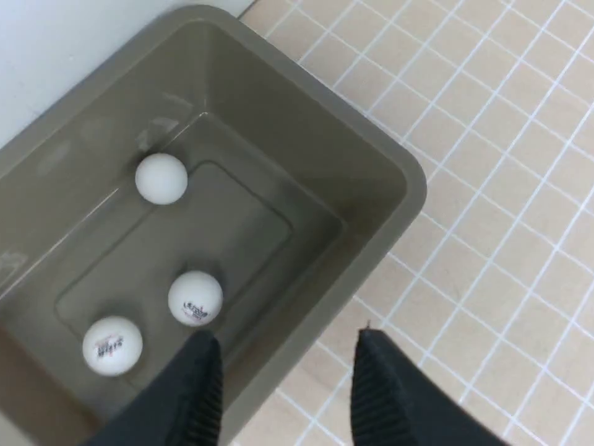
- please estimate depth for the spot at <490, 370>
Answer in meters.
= 0.438
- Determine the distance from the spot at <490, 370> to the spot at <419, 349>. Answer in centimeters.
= 5.6
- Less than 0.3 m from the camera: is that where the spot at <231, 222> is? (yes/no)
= no
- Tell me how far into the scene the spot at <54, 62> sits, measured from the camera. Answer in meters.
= 0.350
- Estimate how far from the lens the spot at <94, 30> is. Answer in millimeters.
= 362
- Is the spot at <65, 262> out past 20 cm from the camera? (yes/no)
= yes
